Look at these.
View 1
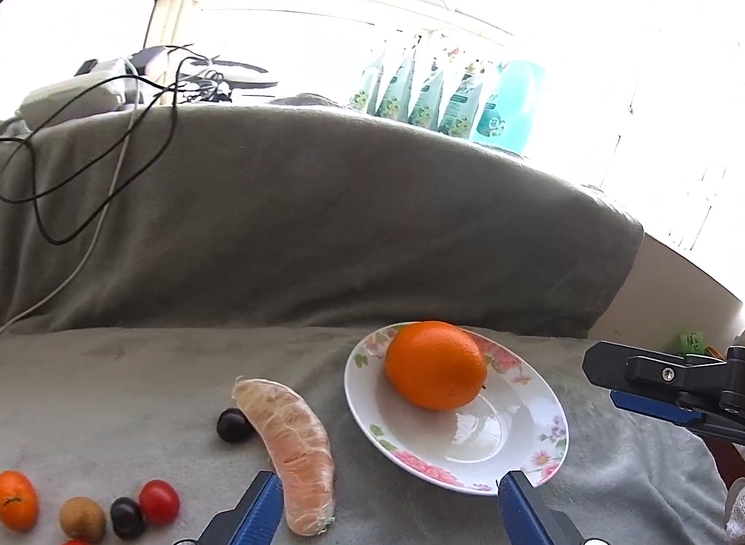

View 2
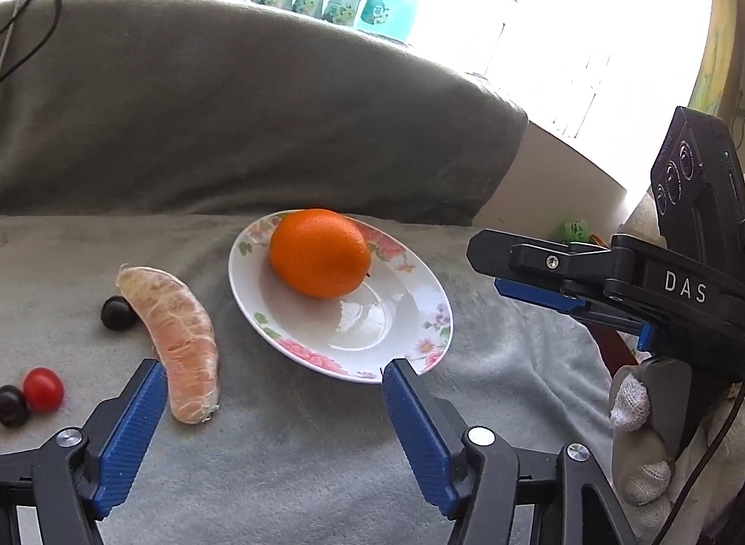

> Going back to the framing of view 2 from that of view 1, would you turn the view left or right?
Right.
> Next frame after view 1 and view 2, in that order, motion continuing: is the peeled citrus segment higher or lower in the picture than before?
Higher.
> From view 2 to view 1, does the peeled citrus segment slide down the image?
Yes.
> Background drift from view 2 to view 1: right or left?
Right.
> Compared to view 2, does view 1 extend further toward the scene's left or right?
Left.
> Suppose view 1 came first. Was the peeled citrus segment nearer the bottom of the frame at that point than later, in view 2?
Yes.
